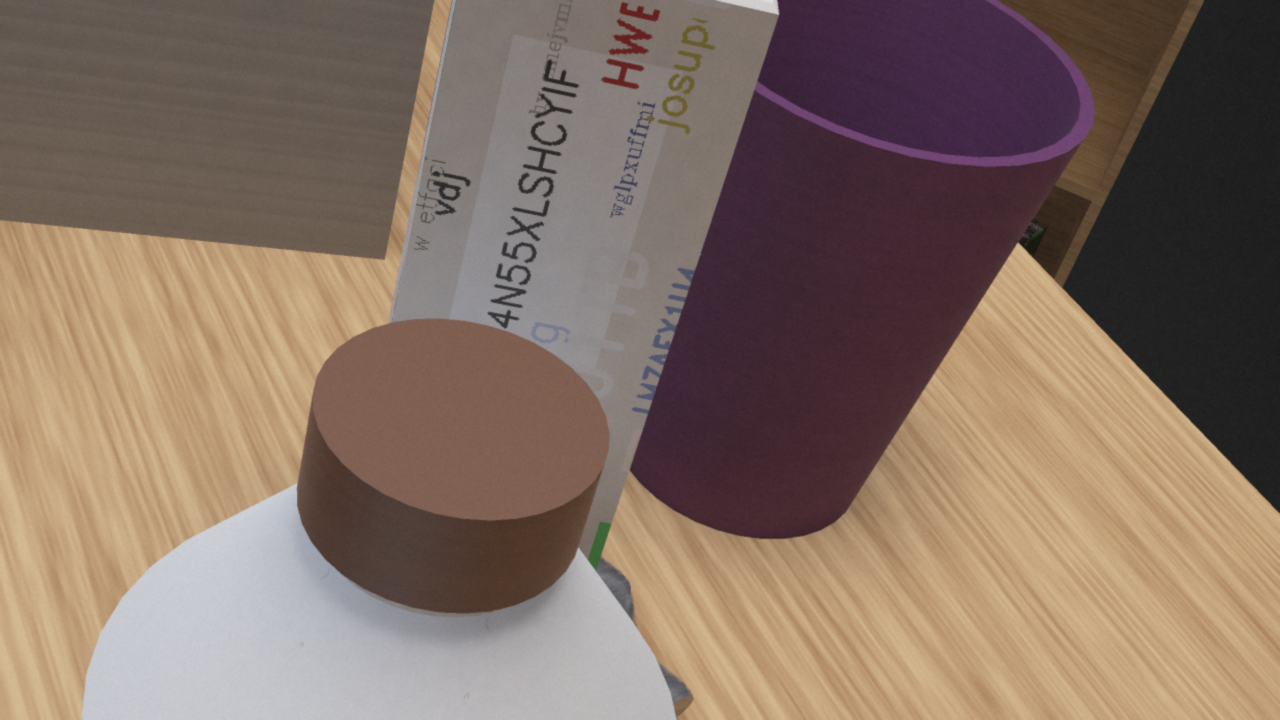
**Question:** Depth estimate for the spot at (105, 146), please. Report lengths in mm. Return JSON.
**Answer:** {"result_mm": 406}

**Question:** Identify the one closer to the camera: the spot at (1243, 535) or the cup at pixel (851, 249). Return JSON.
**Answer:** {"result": "cup at pixel (851, 249)"}

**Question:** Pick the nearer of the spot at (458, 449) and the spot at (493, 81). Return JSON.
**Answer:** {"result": "spot at (458, 449)"}

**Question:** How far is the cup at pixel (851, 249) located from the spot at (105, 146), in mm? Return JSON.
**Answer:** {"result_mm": 185}

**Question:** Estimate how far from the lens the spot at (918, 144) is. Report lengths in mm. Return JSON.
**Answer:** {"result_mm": 396}

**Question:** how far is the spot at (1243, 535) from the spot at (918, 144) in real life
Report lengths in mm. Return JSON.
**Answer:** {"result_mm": 137}

